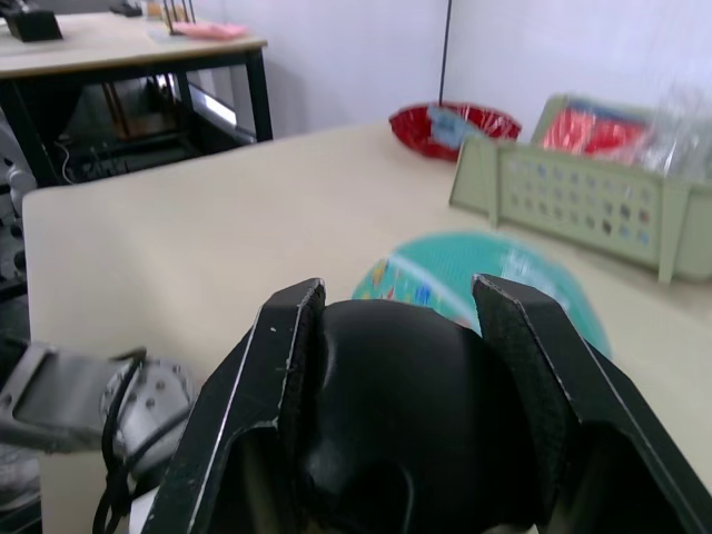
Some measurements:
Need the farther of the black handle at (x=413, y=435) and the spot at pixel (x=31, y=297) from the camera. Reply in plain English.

The spot at pixel (x=31, y=297).

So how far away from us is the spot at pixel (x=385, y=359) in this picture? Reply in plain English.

I'd estimate 71 millimeters.

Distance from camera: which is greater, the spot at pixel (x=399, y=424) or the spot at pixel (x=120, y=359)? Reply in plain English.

My answer is the spot at pixel (x=120, y=359).

